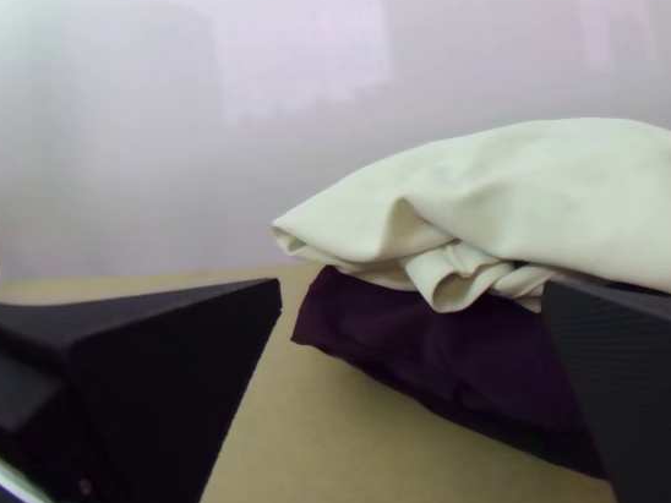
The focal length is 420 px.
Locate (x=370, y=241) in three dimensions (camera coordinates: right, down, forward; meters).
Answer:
(0.020, -0.006, 0.242)

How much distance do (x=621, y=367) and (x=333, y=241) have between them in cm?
21.5

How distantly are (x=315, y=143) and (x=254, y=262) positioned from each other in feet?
0.812

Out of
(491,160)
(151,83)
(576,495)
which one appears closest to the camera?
(576,495)

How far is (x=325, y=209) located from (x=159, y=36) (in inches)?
22.71

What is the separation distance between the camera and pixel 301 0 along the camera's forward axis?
22.67 inches

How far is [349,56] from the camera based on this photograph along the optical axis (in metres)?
0.598

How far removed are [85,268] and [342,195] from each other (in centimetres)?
84.0

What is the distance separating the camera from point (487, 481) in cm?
20.2

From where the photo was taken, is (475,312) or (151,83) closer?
(475,312)

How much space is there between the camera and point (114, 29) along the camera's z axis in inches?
25.72

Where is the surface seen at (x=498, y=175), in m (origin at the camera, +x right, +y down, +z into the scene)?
(0.085, -0.039, 0.205)

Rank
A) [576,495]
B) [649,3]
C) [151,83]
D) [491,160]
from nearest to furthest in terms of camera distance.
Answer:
[576,495] < [491,160] < [649,3] < [151,83]

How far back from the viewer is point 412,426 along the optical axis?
0.263 m

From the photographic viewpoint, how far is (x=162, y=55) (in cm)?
65.3

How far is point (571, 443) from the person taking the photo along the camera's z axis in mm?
184

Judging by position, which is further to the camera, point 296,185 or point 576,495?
point 296,185

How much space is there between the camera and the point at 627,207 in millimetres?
145

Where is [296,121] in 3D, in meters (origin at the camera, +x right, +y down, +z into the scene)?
(-0.066, -0.205, 0.654)

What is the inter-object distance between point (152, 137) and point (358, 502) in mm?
706

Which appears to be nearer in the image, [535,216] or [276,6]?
[535,216]

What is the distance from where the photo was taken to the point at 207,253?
781mm

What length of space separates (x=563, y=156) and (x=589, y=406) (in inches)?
6.75
